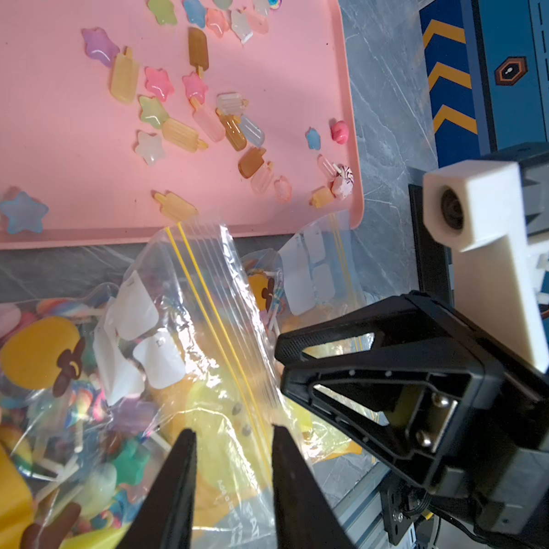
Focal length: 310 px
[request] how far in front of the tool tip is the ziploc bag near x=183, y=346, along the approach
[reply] Looks like 55 mm.
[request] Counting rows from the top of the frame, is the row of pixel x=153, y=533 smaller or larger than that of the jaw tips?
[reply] The row number is larger for pixel x=153, y=533.
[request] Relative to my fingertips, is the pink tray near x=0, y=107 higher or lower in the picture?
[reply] In the picture, the pink tray near x=0, y=107 appears higher than the fingertips.
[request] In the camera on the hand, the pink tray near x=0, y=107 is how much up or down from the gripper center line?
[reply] Moving 86 mm up aligns it.
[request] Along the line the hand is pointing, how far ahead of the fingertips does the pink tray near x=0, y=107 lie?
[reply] That'd be 115 mm.
